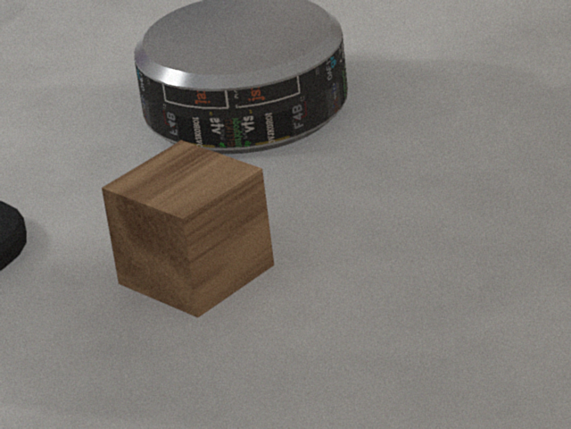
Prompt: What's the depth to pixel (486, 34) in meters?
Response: Approx. 0.781 metres.

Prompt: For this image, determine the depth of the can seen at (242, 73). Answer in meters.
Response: Approx. 0.692 metres.

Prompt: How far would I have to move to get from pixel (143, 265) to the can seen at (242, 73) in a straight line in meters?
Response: Approx. 0.107 metres.

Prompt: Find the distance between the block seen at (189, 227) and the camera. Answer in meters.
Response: Approx. 0.595 metres.

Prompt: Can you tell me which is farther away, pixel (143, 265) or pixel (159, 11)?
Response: Pixel (159, 11).

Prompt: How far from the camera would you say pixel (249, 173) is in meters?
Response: Approx. 0.614 metres.

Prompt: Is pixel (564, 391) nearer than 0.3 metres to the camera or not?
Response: No.

